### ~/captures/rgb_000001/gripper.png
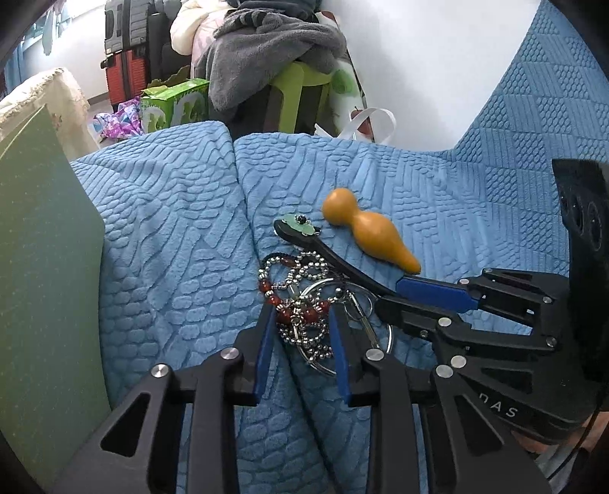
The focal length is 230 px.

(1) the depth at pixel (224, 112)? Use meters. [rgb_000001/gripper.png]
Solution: About 0.476 m.
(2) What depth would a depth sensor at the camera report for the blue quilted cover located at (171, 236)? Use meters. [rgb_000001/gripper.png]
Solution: About 0.141 m.
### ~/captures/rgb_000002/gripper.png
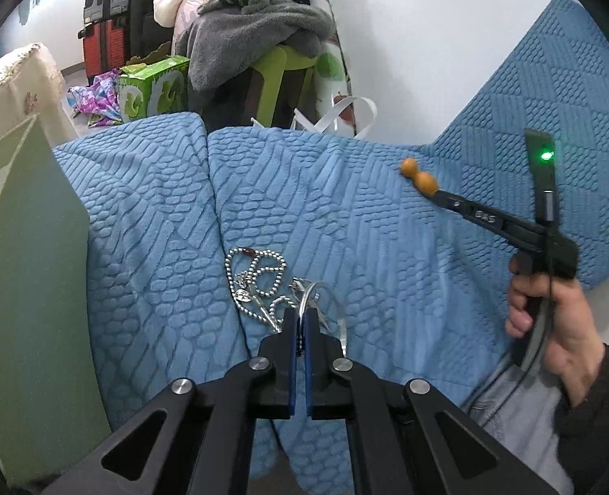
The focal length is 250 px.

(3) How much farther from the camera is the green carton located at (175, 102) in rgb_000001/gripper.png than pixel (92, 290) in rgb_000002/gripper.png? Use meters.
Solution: 0.295 m.
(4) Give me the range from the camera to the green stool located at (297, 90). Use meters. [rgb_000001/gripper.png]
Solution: About 0.439 m.
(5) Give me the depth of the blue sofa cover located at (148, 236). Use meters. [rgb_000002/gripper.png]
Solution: About 0.162 m.
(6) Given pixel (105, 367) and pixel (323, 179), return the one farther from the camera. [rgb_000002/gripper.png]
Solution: Pixel (323, 179).
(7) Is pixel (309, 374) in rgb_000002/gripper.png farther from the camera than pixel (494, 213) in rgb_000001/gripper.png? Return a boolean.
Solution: False
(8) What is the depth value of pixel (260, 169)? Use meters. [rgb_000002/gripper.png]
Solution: About 0.228 m.
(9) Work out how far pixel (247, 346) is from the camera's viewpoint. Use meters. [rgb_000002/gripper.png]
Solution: About 0.151 m.
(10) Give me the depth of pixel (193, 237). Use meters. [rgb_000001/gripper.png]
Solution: About 0.142 m.
